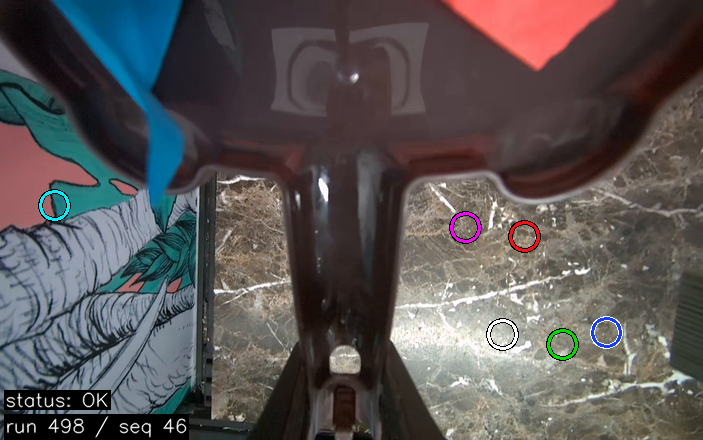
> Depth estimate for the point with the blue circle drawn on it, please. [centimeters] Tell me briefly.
Somewhere near 35.7 centimetres.
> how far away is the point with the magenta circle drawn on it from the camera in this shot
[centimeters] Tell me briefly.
Around 36.8 centimetres.
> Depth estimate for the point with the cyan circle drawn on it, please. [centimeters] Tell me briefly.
Its depth is about 23.2 centimetres.
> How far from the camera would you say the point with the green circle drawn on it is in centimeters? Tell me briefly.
That's 36.2 centimetres.
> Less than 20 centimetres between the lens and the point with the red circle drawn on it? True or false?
False
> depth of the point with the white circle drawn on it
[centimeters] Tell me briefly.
Looks like 36.7 centimetres.
